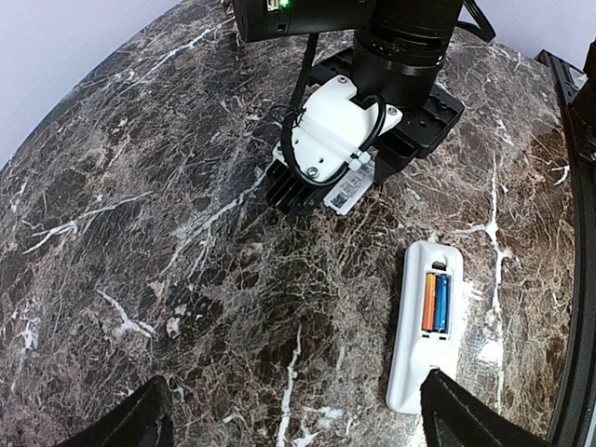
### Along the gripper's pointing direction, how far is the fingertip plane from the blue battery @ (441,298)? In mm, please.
111 millimeters.

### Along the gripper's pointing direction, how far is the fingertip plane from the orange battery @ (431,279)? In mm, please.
123 millimeters.

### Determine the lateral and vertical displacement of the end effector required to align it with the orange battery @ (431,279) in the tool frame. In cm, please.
Go 10.2 centimeters right and 4.0 centimeters down.

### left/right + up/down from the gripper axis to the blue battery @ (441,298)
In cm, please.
Move the gripper 10.9 centimeters right and 4.9 centimeters down.

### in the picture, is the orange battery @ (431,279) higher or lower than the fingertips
In the picture, the orange battery @ (431,279) appears higher than the fingertips.

